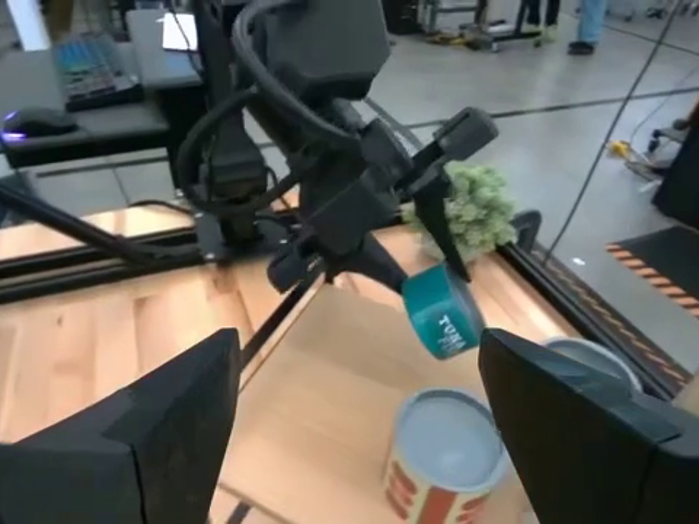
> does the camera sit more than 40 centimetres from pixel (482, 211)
Yes
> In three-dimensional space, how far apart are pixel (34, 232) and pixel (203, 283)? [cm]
30.3 centimetres
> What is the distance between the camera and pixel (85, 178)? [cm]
216.1 centimetres
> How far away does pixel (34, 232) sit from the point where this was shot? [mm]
702 millimetres
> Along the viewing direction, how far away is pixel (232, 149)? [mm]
593 millimetres
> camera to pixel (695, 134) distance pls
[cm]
231.8 centimetres
